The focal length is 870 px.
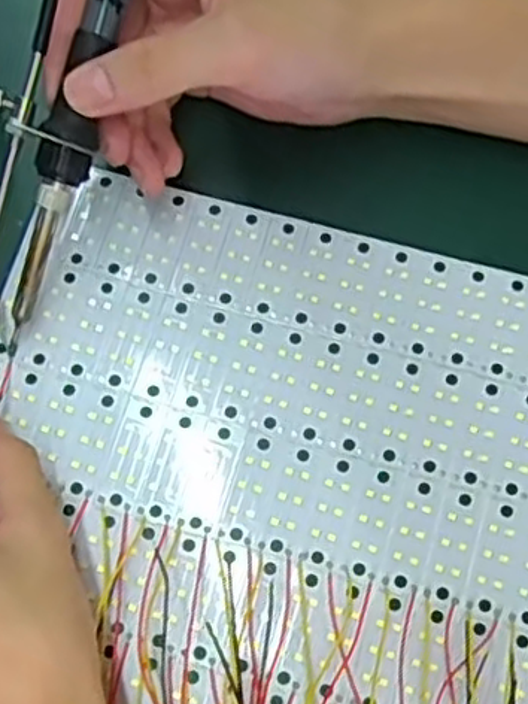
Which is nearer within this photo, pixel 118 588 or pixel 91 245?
pixel 118 588

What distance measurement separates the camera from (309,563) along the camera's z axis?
0.32m

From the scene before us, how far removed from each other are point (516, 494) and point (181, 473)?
128 mm

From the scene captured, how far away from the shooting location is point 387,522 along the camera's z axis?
32.3cm

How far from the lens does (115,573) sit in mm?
317

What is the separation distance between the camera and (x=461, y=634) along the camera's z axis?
0.998ft

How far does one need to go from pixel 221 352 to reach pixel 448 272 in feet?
0.32

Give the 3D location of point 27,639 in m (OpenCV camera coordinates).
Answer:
(-0.069, 0.084, 0.246)

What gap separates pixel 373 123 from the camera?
0.38 meters

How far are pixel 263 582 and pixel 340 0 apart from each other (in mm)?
216

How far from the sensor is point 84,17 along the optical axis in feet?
1.07

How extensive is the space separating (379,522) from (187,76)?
0.571 ft

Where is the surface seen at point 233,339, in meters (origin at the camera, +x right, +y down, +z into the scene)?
(-0.012, -0.004, 0.352)

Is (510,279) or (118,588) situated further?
(510,279)

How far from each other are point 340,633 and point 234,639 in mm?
39

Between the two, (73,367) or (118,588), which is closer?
(118,588)

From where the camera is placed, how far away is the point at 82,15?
33.0 cm

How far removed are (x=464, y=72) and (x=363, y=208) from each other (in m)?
0.06

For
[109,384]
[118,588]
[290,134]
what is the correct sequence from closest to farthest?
1. [118,588]
2. [109,384]
3. [290,134]

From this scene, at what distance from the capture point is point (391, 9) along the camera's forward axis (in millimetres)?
346

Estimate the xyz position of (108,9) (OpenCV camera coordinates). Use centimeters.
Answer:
(-5.5, -11.8, 32.7)

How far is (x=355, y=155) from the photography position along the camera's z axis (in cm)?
38.0

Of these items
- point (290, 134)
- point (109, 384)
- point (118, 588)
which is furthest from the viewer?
point (290, 134)
